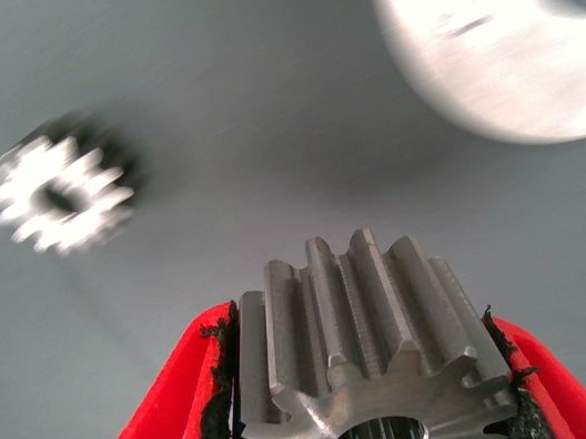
Operator: Does the camera see point (74, 394) at a greater distance than point (265, 346)?
(a) No
(b) Yes
Robot: (b)
Operator: Who's closer to the camera, the larger gear at (374, 377) or point (47, 116)?
(a) the larger gear at (374, 377)
(b) point (47, 116)
Robot: (a)
Operator: How much farther than point (355, 154) is point (147, 330) from the camera?
(a) 32 millimeters
(b) 21 millimeters
(c) 50 millimeters
Robot: (c)
Operator: please estimate depth for point (147, 314)
(a) 452 millimeters
(b) 214 millimeters
Robot: (b)
